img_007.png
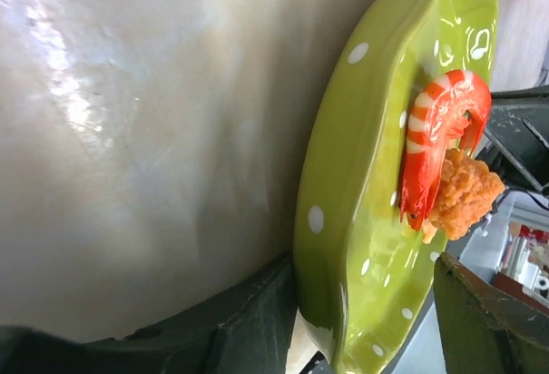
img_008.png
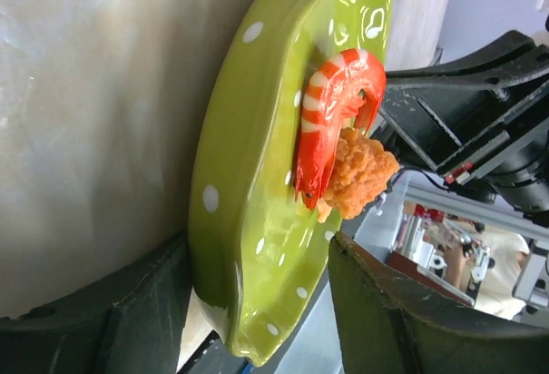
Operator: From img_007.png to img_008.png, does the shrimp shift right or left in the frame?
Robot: left
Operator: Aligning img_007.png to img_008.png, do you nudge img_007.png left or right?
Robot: left
